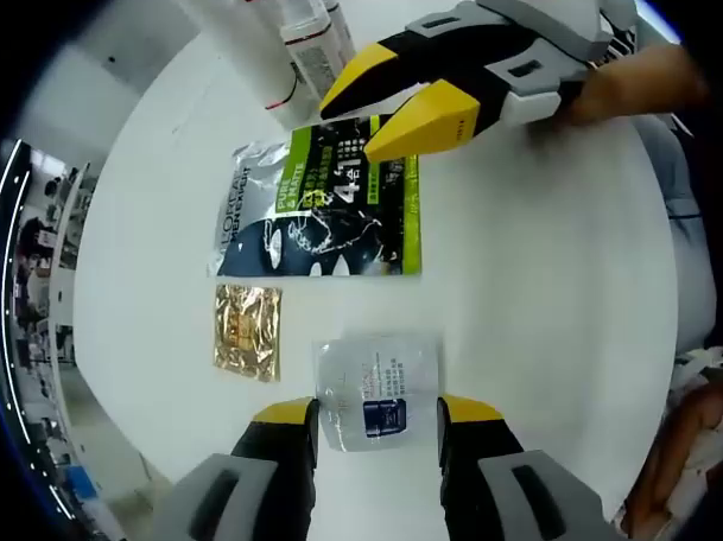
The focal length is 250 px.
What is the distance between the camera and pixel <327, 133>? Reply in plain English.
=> 16.8 centimetres.
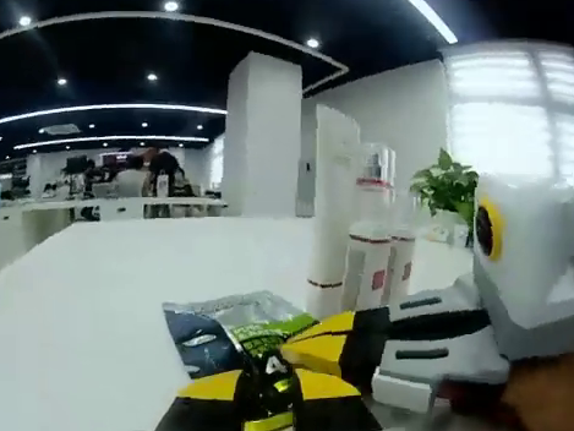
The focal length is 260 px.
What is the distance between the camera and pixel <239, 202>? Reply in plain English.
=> 264.2 centimetres.
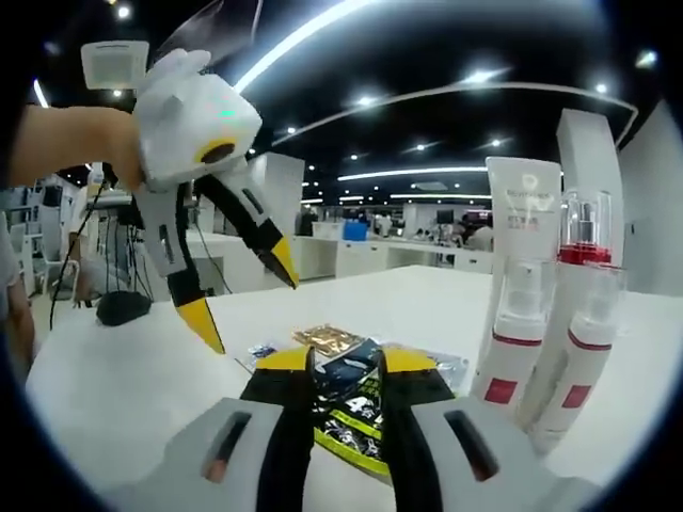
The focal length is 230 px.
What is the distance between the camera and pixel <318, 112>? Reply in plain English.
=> 303.4 centimetres.
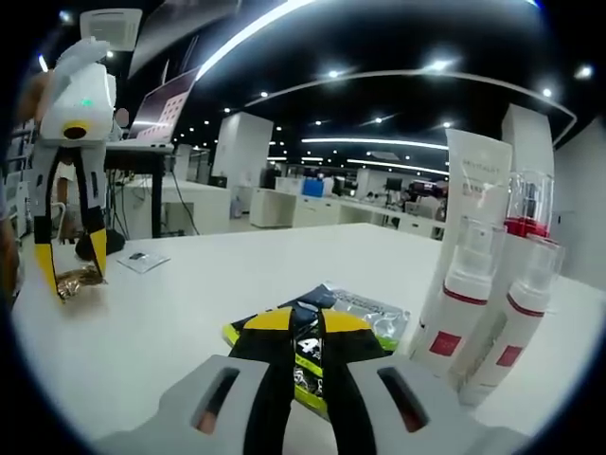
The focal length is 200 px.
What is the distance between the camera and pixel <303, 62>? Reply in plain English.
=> 225.9 centimetres.
